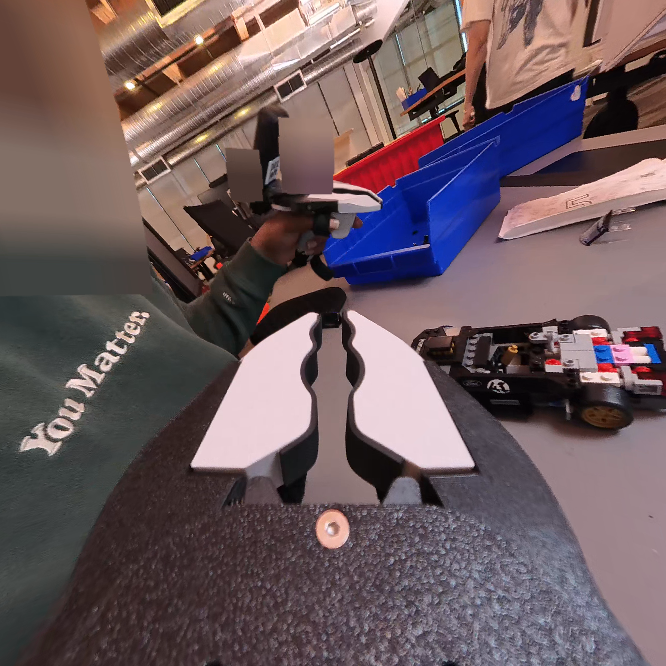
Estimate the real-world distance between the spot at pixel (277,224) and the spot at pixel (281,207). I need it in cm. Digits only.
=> 3
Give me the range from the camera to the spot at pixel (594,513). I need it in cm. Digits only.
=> 13
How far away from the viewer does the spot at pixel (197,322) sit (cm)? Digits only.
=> 42
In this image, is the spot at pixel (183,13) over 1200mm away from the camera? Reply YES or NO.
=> YES
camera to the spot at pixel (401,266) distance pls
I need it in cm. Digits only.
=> 41
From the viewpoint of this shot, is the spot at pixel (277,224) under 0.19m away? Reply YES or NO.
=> NO
